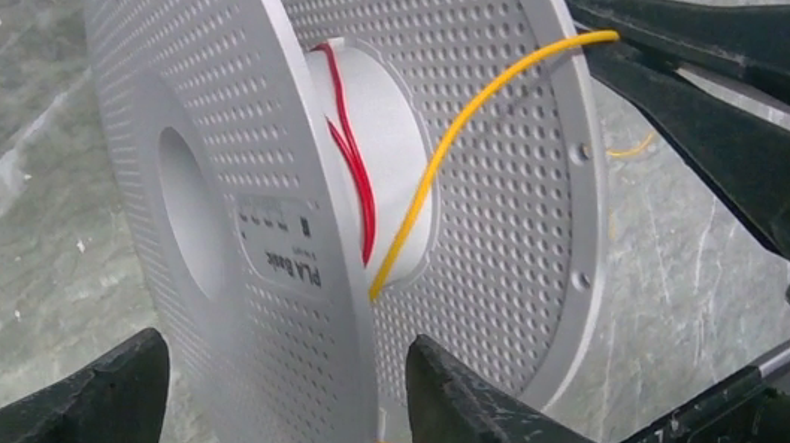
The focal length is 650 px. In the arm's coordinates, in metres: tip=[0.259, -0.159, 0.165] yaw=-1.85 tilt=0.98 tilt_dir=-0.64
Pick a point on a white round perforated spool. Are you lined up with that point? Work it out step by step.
White round perforated spool: at (284, 318)
Spot straight below the gripper: (285, 342)
Gap right in the picture ~ -0.002 m
Gap up in the picture ~ 0.006 m
Picture right, in the arm's axes = (cos(yaw), sin(yaw)) = (cos(-1.85), sin(-1.85)) = (-0.276, -0.961)
Picture up, in the arm's axes = (-sin(yaw), cos(yaw)) = (0.961, -0.276)
Move = gap right * picture right + gap up * picture up = -0.002 * (-0.276, -0.961) + 0.006 * (0.961, -0.276) = (0.006, 0.000) m
Goal = tip + move = (0.259, -0.159) + (0.006, 0.000) = (0.265, -0.159) m
Length of the move = sqrt(0.006**2 + 0.000**2) = 0.006 m
Lined up (within 0.02 m)? 0.006 < 0.02, so yes
